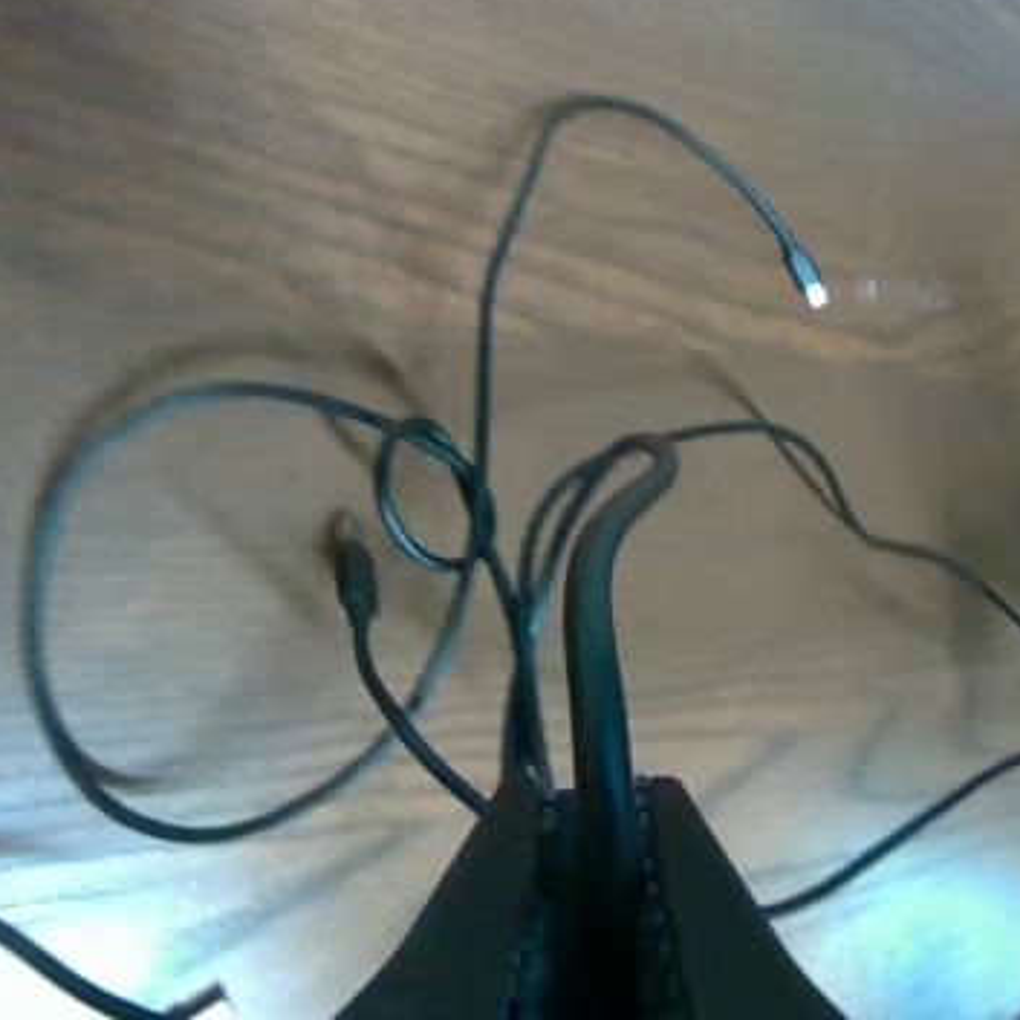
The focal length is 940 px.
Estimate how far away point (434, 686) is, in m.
0.337
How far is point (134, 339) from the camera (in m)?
0.285
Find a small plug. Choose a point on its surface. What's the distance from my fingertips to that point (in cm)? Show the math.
Where the fingertips would meet: pixel (588, 833), depth ≈ 9.5 cm
Small plug: pixel (342, 541), depth ≈ 31.9 cm
Ahead = object depth − fingertip depth = 31.9 − 9.5 = 22.4 cm
Right of the fingertips ≈ -8.6 cm
Down from the fingertips ≈ -2.0 cm
Total distance = √(ahead² + right² + down²) = √(22.4² + (-8.6)² + (-2.0)²) = 24.1 cm
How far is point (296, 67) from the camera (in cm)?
32.3
